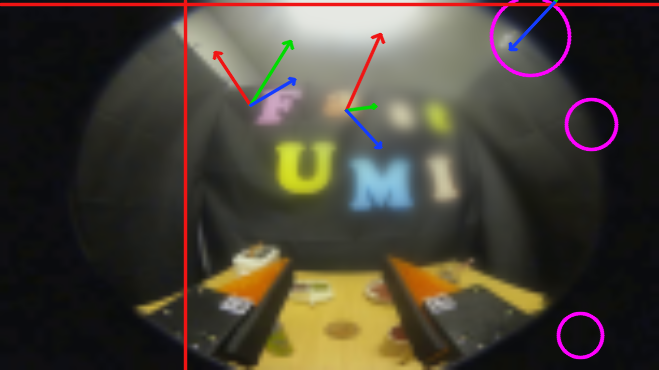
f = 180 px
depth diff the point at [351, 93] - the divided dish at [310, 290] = 16.8 inches.
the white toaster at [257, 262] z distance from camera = 17.9 inches.
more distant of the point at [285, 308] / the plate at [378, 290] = The plate at [378, 290].
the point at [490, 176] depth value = 27.4 inches.
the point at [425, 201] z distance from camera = 32.6 inches.
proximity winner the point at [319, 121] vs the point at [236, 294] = The point at [236, 294].
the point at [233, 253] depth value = 30.7 inches.
